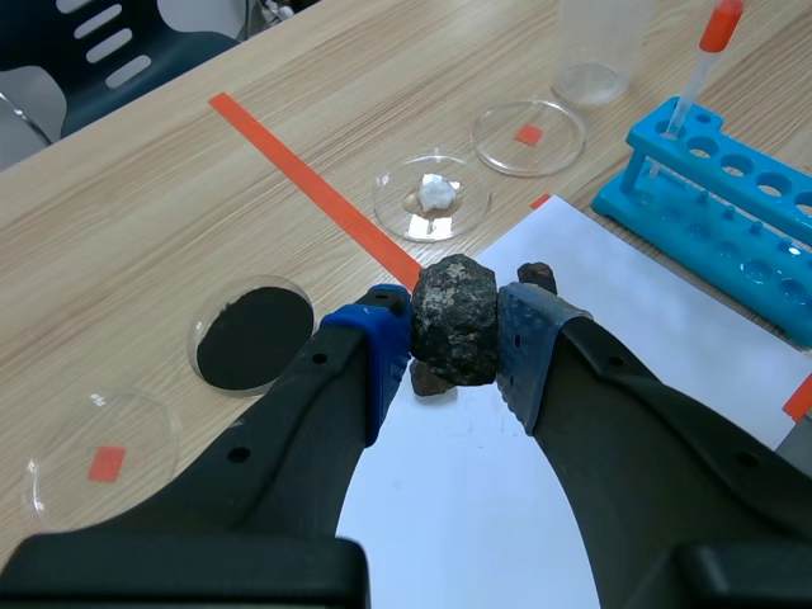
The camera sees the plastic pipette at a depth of 9.2 in.
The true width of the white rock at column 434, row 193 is 1.1 in.
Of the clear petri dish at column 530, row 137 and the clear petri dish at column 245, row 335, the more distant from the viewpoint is the clear petri dish at column 530, row 137.
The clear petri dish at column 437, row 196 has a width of 3.6 in.
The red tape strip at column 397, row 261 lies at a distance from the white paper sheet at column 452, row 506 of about 6.8 in.
